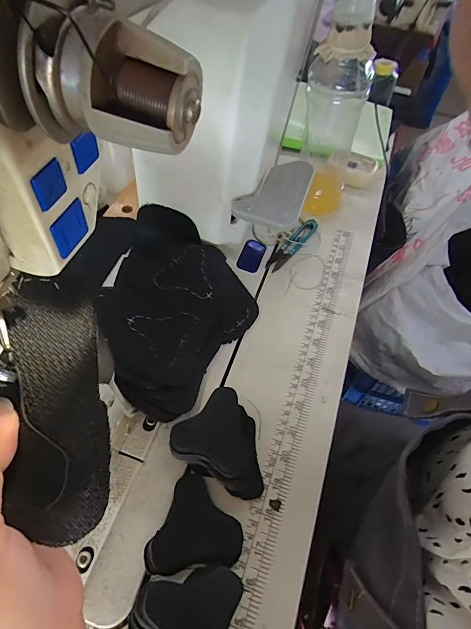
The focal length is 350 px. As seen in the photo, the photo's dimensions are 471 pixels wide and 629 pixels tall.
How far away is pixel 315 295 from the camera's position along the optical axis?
0.43 metres

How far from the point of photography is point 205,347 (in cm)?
37.0

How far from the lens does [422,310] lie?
0.64m

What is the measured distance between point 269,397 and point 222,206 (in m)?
0.21

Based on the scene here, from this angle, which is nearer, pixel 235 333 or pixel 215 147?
pixel 215 147

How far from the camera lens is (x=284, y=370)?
1.230 ft

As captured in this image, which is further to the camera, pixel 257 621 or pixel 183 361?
pixel 183 361

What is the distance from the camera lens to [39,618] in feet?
0.42

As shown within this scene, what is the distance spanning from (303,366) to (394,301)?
322 millimetres

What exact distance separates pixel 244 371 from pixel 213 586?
0.18m

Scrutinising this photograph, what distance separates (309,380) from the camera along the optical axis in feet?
1.21

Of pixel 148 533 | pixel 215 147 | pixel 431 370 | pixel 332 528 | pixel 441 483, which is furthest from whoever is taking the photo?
pixel 431 370

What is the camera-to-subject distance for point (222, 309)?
402 mm

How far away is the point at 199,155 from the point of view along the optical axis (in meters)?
0.33

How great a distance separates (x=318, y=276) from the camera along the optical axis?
446 mm

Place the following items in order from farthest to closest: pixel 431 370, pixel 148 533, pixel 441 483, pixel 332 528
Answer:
pixel 431 370
pixel 332 528
pixel 148 533
pixel 441 483

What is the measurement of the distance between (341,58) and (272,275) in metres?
0.24

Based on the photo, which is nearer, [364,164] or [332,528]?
[332,528]

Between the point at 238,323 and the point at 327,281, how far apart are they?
13.3 centimetres

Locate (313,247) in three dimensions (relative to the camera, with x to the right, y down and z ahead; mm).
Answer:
(107, -91, 475)

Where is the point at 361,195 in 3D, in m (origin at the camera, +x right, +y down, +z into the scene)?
(0.197, -0.186, 0.542)

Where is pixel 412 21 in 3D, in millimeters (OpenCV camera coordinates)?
(787, -1302, 1549)

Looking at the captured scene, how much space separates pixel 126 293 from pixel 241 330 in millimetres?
136
